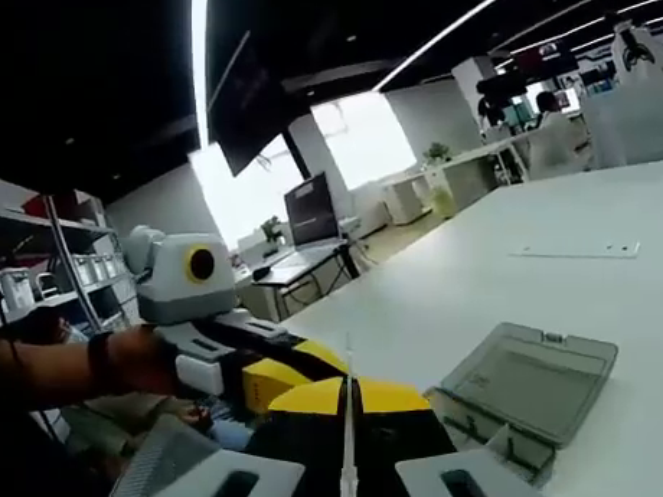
Input: what is the distance from camera to the point at (375, 164) minus the distance to the point at (195, 90)
Tell me briefly.
Output: The point at (375, 164) sits 8.9 feet further back.
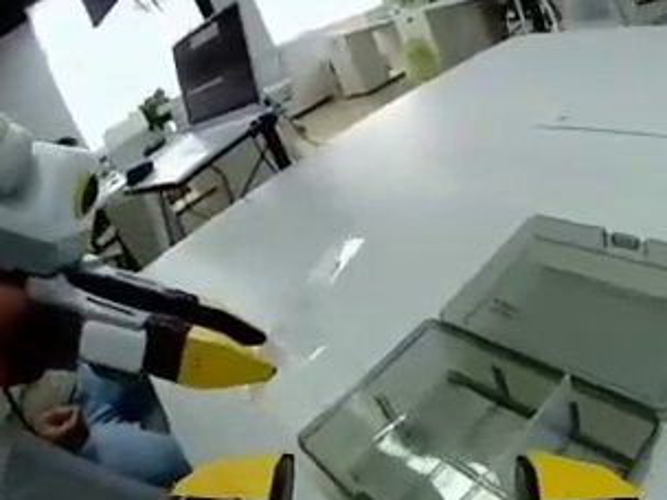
Input: what is the distance from camera to the point at (303, 42) minus the distance to the point at (584, 9)
Tell me briefly.
Output: The point at (303, 42) sits 9.7 feet further back.
